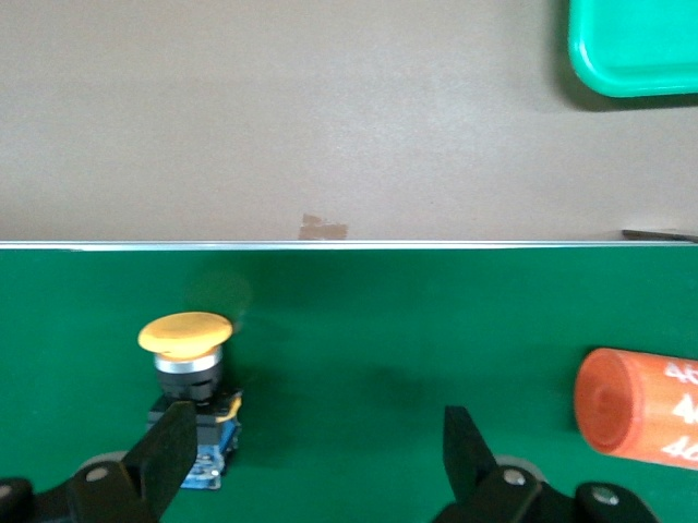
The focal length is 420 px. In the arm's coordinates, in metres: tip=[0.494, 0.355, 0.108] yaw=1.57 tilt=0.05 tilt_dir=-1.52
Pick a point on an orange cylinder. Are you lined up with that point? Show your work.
Orange cylinder: at (636, 398)
Spot straight below the gripper: (333, 374)
Error right in the image ≈ 0.131 m
Error up in the image ≈ 0.000 m
Image right, in the arm's axes = (cos(yaw), sin(yaw)) = (cos(1.57), sin(1.57)) = (0.001, 1.000)
Image up, in the arm's axes = (-sin(yaw), cos(yaw)) = (-1.000, 0.001)
Move = error right × image right + error up × image up = 0.131 × (0.001, 1.000) + 0.000 × (-1.000, 0.001) = (0.000, 0.131) m
Target = tip + move = (0.494, 0.355) + (0.000, 0.131) = (0.494, 0.486) m
Distance to move = √(0.000² + 0.131²) = 0.131 m
Lined up (within 0.02 m)? 0.131 ≥ 0.02, so no
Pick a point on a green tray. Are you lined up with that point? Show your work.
Green tray: at (634, 48)
Spot straight below the gripper: (333, 374)
Error right in the image ≈ 0.174 m
Error up in the image ≈ 0.172 m
Image right, in the arm's axes = (cos(yaw), sin(yaw)) = (cos(1.57), sin(1.57)) = (0.001, 1.000)
Image up, in the arm's axes = (-sin(yaw), cos(yaw)) = (-1.000, 0.001)
Move = error right × image right + error up × image up = 0.174 × (0.001, 1.000) + 0.172 × (-1.000, 0.001) = (-0.172, 0.174) m
Target = tip + move = (0.494, 0.355) + (-0.172, 0.174) = (0.322, 0.529) m
Distance to move = √((-0.172)² + 0.174²) = 0.245 m
Lined up (within 0.02 m)? 0.245 ≥ 0.02, so no
